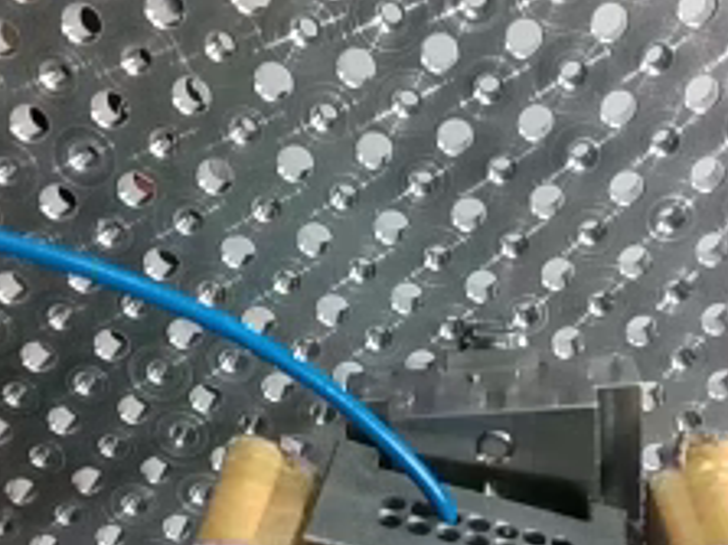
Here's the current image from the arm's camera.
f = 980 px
The distance from the camera to pixel [664, 341] is 10 inches.
Of pixel [478, 177] and pixel [4, 422], nearest the camera position is pixel [478, 177].
As for pixel [14, 500] and pixel [115, 164], the farther away is pixel [14, 500].
The image puts pixel [468, 96] at a depth of 9 inches.
The depth of pixel [86, 363] is 11 inches.
As the crow flies, pixel [14, 500] to pixel [4, 422] is 1 inch.
A straight line from pixel [86, 363] to pixel [468, 96] would be 5 inches long.
